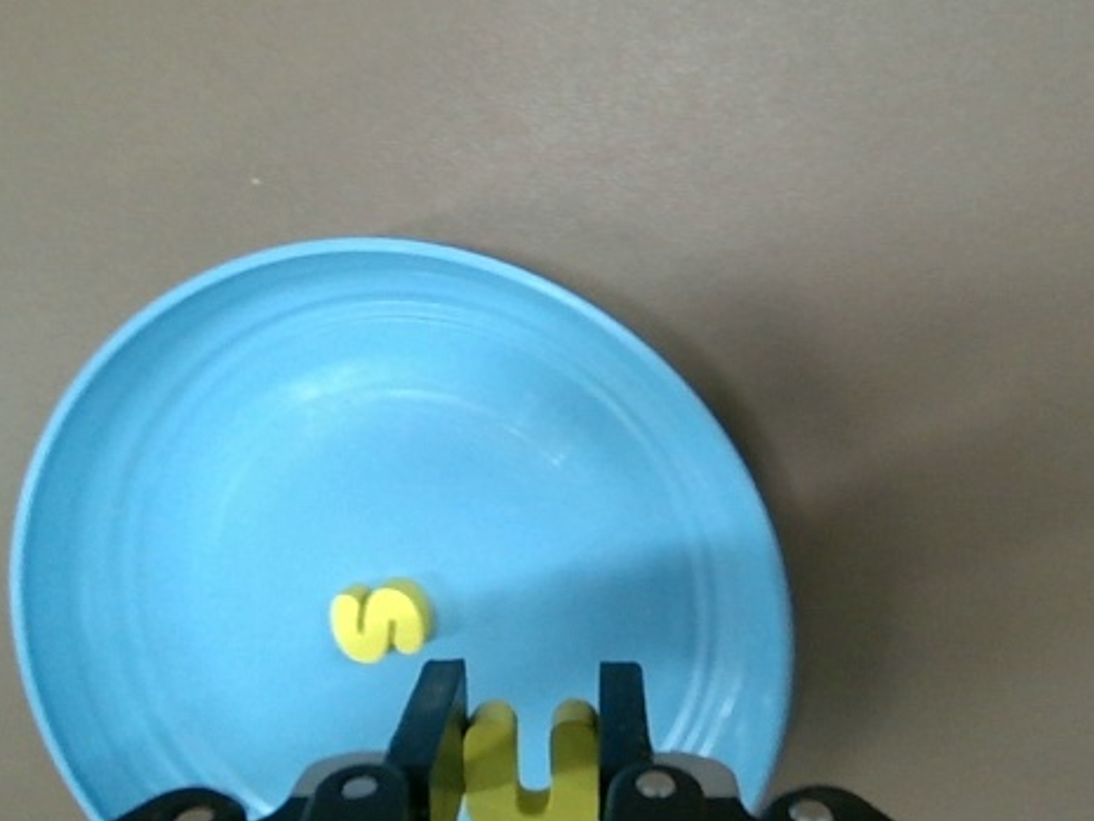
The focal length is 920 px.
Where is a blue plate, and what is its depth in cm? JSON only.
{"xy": [339, 412], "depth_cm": 23.7}
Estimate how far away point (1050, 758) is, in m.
0.233
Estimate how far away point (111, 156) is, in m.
0.239
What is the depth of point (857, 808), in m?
0.111
